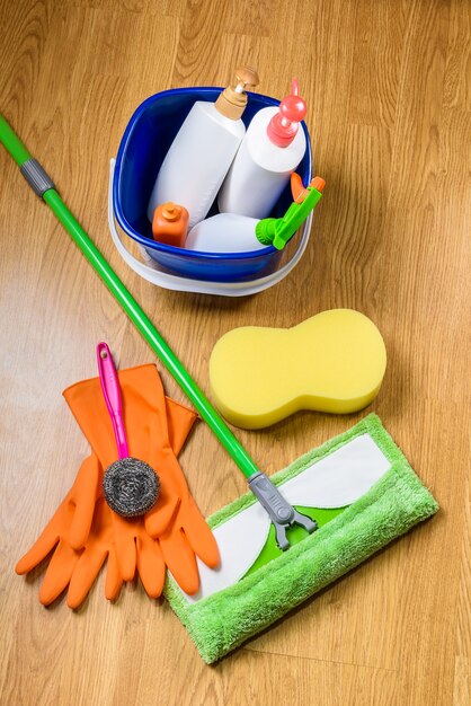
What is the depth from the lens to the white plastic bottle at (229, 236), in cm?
191.1
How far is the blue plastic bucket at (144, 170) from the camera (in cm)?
193.2
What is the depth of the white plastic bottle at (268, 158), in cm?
186.8
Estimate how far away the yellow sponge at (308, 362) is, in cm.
195.4
